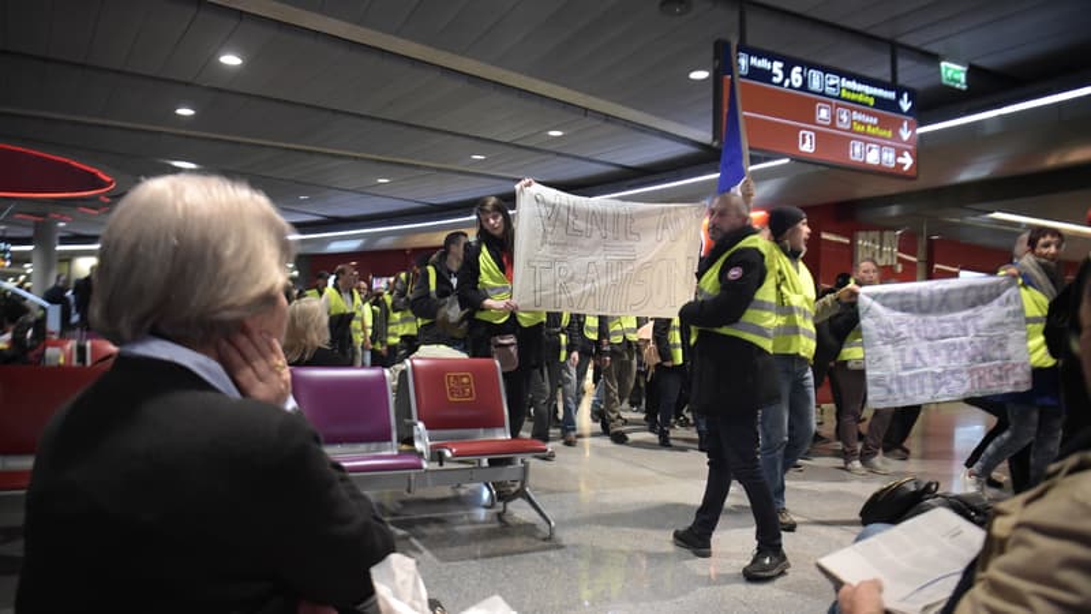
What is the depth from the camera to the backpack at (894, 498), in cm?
192.1
